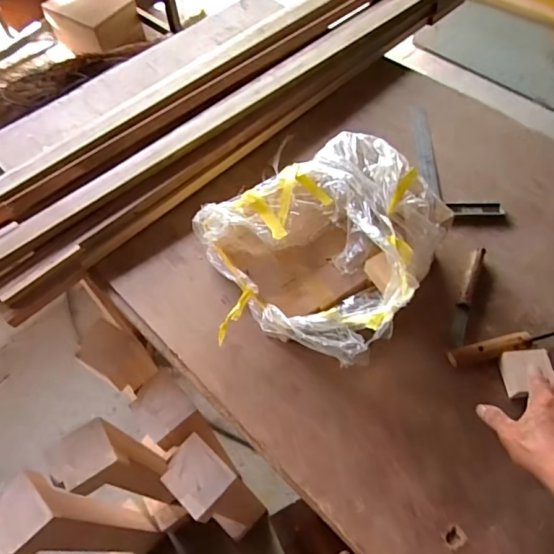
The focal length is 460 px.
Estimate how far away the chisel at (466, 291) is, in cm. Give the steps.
Opposite edges: (479, 248), (454, 346)
Actual span ≈ 16.1 cm
Span in the image = √((479 − 454)² + (346 − 248)²) = 101 px
Depth = focal length × actual span / span in the image = 460 × 16.1 / 101 = 73.3 cm
